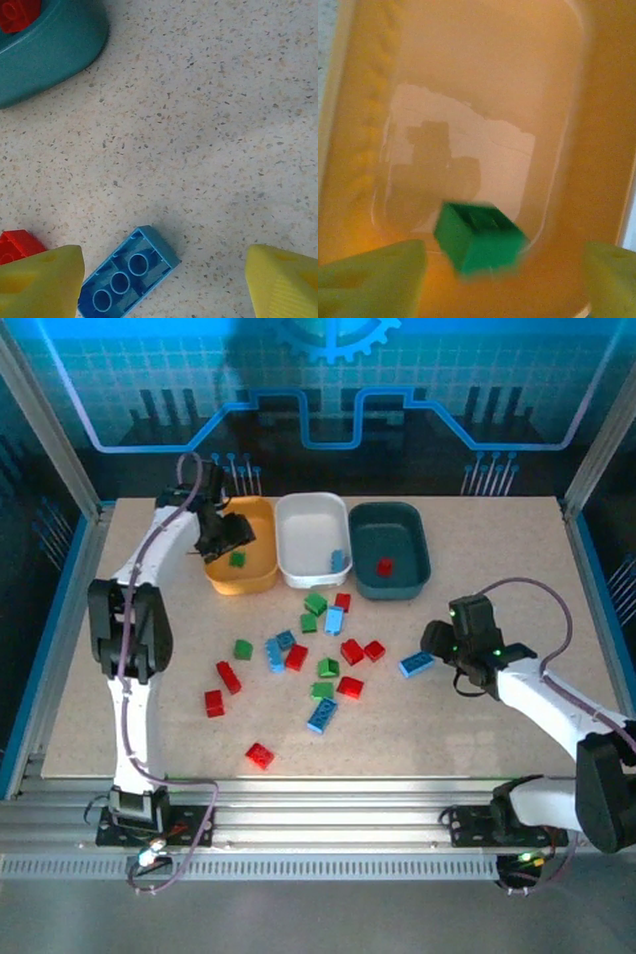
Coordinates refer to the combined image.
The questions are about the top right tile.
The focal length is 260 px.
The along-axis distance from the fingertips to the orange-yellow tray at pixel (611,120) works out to 3.9 in.
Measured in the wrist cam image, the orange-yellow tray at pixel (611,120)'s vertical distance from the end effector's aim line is 0.7 in up.
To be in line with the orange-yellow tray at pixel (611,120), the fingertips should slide 2.8 in to the right.
